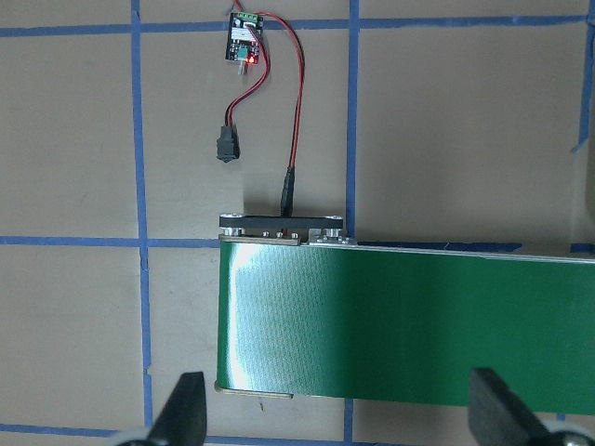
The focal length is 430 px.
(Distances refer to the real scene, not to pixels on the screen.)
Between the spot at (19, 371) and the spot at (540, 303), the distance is 59.4 centimeters.
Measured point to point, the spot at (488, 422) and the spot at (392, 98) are 39.0 centimeters apart.
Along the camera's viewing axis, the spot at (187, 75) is 47.7 centimeters out.
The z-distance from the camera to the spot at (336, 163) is 47.5 centimeters.
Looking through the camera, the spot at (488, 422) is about 12.9 centimeters away.
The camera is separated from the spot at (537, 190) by 46.3 centimeters.
